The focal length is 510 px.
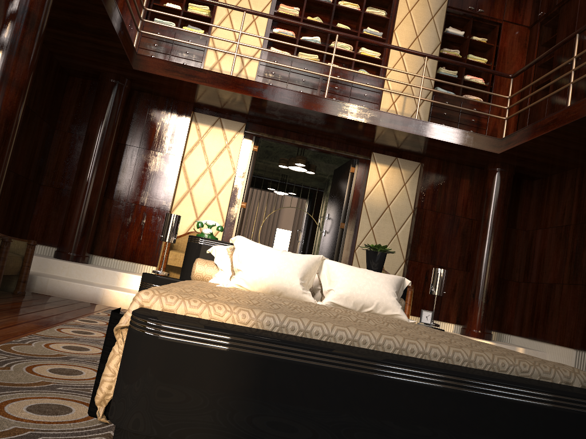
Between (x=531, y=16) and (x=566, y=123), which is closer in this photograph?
(x=566, y=123)

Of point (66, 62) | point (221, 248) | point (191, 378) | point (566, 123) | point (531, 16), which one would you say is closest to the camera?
point (191, 378)

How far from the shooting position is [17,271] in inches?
150

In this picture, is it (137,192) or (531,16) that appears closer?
(137,192)

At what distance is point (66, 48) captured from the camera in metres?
4.70

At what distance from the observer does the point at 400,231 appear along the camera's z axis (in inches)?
230

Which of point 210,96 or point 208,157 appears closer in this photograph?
point 210,96

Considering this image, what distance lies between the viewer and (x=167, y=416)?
3.89 ft

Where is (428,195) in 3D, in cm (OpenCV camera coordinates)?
(156, -28, 584)

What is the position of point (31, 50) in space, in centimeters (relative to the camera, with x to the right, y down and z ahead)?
(-155, -100, 300)

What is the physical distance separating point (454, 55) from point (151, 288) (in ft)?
19.1

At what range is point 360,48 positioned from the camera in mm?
6214

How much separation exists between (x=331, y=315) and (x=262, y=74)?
4594 millimetres

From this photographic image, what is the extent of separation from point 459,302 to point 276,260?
3710 millimetres

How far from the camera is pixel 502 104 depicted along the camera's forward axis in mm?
6229

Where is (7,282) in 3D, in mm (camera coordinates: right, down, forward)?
(-2190, 484, 3888)

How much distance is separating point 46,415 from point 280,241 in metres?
6.26

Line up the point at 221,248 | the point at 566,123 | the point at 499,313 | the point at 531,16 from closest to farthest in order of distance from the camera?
1. the point at 221,248
2. the point at 566,123
3. the point at 499,313
4. the point at 531,16

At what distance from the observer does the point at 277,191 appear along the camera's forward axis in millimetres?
7661

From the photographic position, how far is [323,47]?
6.14 meters

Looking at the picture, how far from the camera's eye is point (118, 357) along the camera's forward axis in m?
1.42

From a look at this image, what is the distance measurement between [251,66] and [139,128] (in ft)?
4.76

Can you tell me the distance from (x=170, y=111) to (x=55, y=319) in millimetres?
3115
